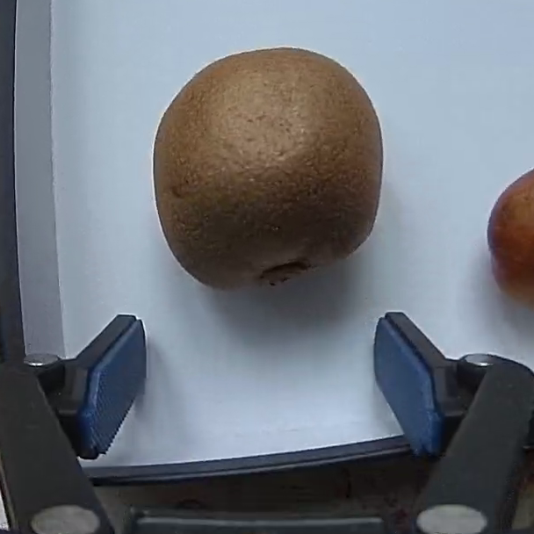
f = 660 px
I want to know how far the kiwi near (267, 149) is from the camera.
The camera is 12.3 centimeters from the kiwi near (267, 149).
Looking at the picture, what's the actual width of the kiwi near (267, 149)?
Close to 4.7 centimeters.
